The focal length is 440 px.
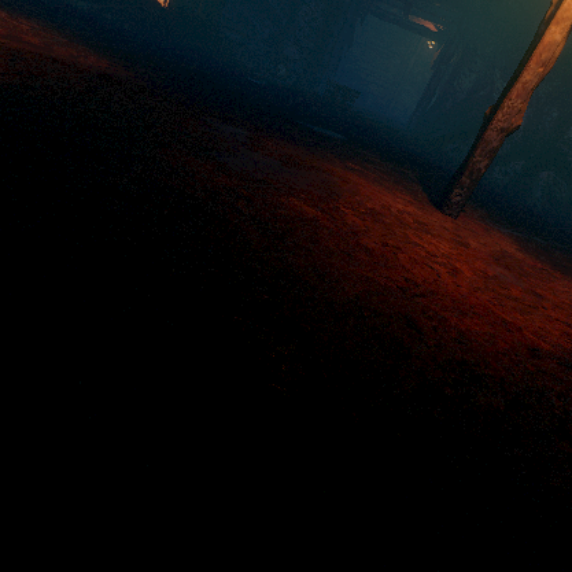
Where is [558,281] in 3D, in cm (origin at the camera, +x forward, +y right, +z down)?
(495, 301, -6)

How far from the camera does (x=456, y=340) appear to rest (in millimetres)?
2533

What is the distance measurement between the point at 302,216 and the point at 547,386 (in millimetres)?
1959

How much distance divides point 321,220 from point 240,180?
30.2 inches

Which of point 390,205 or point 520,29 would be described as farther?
point 520,29

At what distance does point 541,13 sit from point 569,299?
1141cm

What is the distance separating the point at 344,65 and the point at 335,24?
28.1ft

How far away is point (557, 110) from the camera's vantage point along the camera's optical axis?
12469 mm

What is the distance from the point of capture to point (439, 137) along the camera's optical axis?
1441 cm

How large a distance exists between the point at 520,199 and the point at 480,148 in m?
7.59

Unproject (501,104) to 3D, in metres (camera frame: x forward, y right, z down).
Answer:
(5.39, 2.64, -2.24)

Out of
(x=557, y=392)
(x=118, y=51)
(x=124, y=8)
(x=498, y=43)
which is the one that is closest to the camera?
(x=557, y=392)

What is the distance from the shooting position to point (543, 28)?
5195 mm

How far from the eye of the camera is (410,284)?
3.12 m

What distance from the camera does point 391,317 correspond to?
8.25 ft

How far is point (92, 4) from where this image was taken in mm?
11369

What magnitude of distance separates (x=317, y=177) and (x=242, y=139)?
1053mm

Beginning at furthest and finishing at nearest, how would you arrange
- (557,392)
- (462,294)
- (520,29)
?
(520,29) > (462,294) > (557,392)

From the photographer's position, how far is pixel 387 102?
24887mm

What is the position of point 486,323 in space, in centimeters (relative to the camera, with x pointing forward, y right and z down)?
(299, 133, 24)

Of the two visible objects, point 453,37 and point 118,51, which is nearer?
point 118,51

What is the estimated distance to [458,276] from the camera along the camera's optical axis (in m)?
3.74

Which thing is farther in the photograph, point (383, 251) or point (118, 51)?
point (118, 51)
